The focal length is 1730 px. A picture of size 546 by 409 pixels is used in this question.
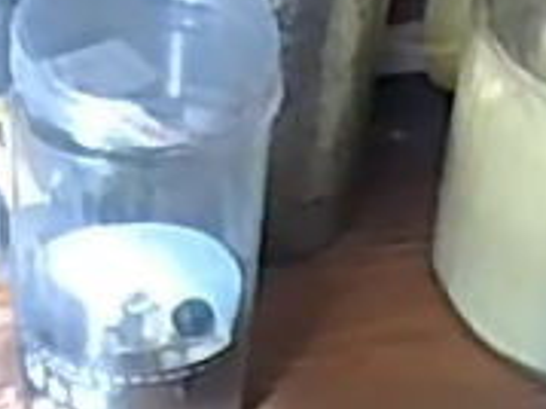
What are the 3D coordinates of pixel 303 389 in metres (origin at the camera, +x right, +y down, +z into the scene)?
(0.009, 0.052, 0.487)

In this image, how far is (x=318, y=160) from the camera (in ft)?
1.700

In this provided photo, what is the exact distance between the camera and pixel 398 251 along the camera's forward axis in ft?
1.805

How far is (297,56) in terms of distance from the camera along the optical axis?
487 mm

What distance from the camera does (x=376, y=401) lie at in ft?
1.591

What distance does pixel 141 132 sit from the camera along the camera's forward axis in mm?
389

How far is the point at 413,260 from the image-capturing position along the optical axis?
545 millimetres

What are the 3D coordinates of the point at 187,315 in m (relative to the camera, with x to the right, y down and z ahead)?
(-0.024, 0.032, 0.490)

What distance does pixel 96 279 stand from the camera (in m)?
0.488

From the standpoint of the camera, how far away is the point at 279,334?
50.4cm

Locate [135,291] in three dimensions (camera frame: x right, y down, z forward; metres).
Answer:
(-0.040, 0.025, 0.499)

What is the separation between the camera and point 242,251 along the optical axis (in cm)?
46.4

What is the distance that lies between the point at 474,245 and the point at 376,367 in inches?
1.85

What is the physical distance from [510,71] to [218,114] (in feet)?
0.355

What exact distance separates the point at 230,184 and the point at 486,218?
82 millimetres
